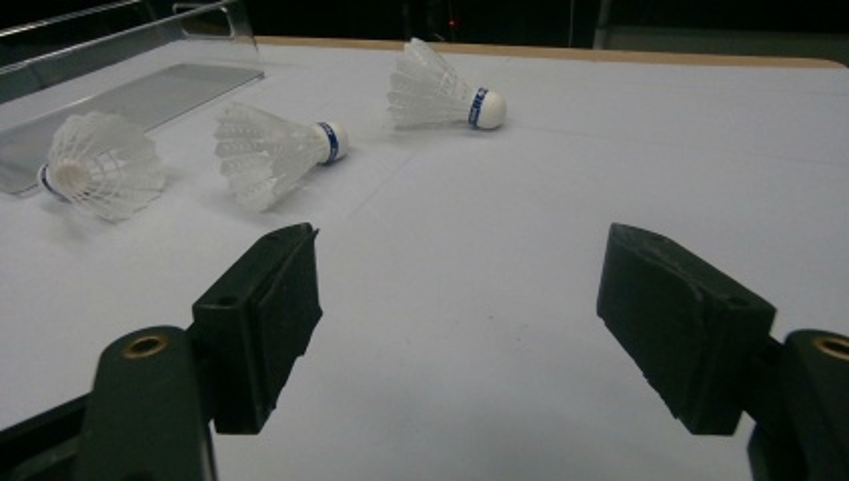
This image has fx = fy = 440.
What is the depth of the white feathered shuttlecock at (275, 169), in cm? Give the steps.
Actual size ≈ 5.3 cm
Edge pixels: (269, 206), (285, 122)
Apparent size = √((285 − 269)² + (206 − 122)²) = 86 px
Distance from the camera = focal length × actual size / apparent size = 440 × 5.3 / 86 = 27.1 cm
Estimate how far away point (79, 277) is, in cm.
22.8
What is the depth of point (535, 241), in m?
0.215
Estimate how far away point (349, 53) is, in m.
0.504
